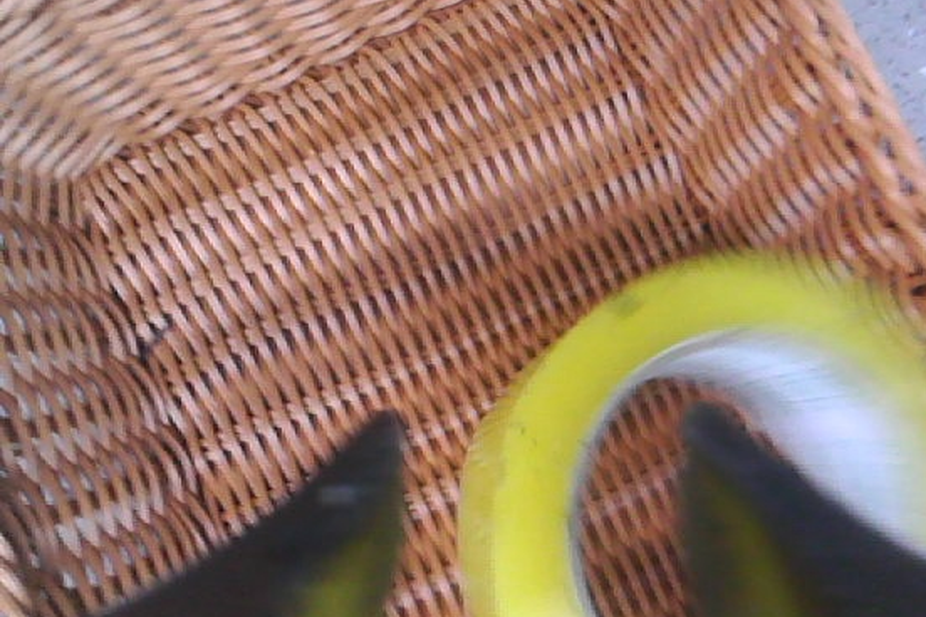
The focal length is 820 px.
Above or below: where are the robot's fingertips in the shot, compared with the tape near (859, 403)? below
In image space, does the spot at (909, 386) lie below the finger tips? no
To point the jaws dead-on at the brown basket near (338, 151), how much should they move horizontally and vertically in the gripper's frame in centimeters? 5.7 centimetres left and 1.9 centimetres up
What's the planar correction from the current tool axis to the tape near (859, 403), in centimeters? 8.3 centimetres right and 3.3 centimetres down
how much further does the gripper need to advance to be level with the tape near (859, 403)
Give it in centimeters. 8.6 centimetres
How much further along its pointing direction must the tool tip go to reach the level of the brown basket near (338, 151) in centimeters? 14.5 centimetres
